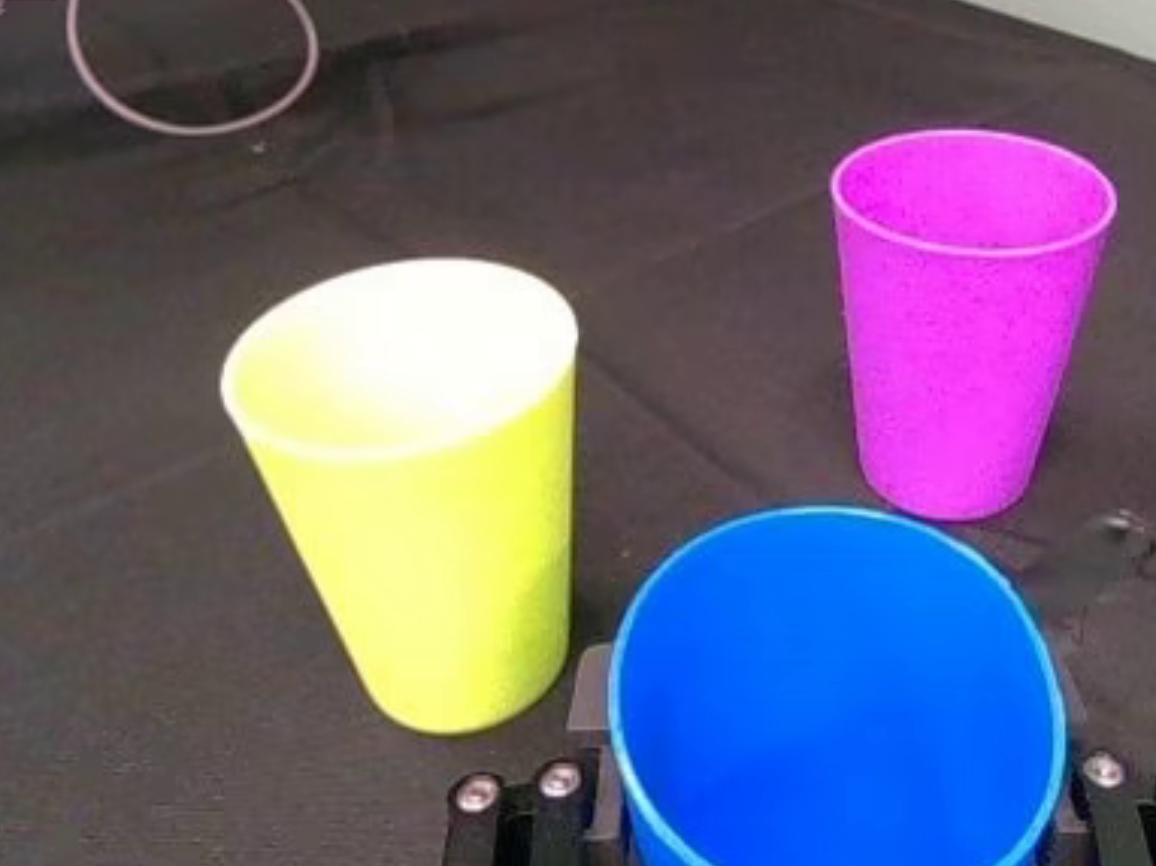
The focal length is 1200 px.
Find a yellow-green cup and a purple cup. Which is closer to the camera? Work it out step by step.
Yellow-green cup: at (400, 398), depth ≈ 24.9 cm
Purple cup: at (924, 198), depth ≈ 30.6 cm
Compare the depths: 24.9 < 30.6
Answer: yellow-green cup
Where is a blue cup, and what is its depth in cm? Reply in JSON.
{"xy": [836, 700], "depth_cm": 18.4}
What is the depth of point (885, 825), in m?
0.188
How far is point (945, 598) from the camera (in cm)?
17.2
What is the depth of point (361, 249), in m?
0.419
